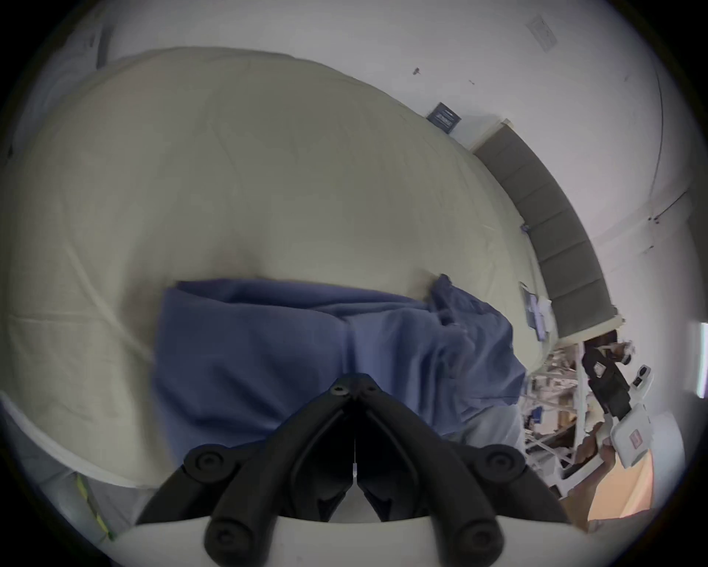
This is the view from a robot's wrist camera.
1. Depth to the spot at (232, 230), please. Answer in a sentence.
It's roughly 0.152 m from the lens.
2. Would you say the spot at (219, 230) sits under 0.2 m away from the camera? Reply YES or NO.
YES
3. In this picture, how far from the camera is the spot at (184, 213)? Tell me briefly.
Roughly 0.133 m.
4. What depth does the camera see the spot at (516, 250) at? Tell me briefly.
Depth: 0.597 m.
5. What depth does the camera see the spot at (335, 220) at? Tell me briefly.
Depth: 0.213 m.
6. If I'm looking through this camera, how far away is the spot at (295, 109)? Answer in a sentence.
It's 0.261 m away.
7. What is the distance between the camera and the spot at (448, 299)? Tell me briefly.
Roughly 0.249 m.
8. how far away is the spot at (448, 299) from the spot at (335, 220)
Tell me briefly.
0.167 m or so.
